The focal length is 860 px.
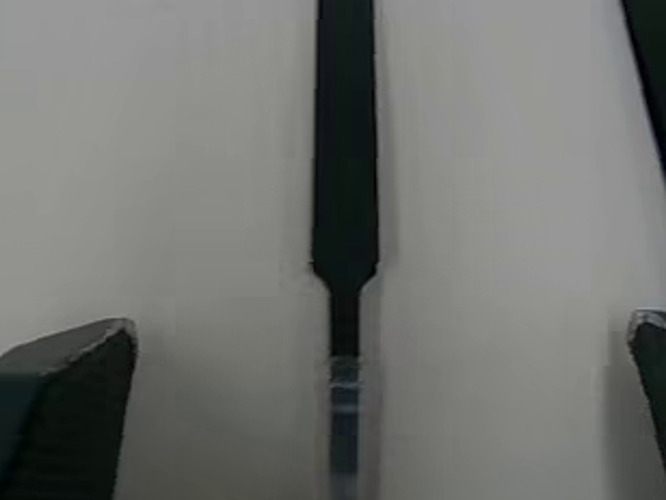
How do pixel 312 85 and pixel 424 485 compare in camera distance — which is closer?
pixel 424 485

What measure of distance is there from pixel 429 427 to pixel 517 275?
0.02m

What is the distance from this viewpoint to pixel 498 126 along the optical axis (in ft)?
0.41

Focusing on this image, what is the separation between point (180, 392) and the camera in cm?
10.1

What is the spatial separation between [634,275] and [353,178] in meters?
0.04

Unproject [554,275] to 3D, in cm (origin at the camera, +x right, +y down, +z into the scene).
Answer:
(2.9, 0.3, 11.2)

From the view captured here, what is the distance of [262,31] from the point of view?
5.28 inches

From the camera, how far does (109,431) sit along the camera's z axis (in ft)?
0.30

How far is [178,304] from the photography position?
0.353 ft

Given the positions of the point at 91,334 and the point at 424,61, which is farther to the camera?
the point at 424,61

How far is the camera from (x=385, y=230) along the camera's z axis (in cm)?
11.5

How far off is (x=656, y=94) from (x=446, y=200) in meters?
0.04

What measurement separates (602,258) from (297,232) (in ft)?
0.13

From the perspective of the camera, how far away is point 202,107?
4.94 inches

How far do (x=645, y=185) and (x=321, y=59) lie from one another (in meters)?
0.05

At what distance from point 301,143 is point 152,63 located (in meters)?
0.03

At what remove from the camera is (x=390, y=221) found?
0.12 metres

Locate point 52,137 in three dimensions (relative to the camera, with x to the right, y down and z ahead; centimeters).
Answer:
(-4.0, -1.6, 12.2)

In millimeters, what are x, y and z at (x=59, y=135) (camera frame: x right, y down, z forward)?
(-39, -16, 122)

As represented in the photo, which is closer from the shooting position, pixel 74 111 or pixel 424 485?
pixel 424 485

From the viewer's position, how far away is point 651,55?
0.434ft
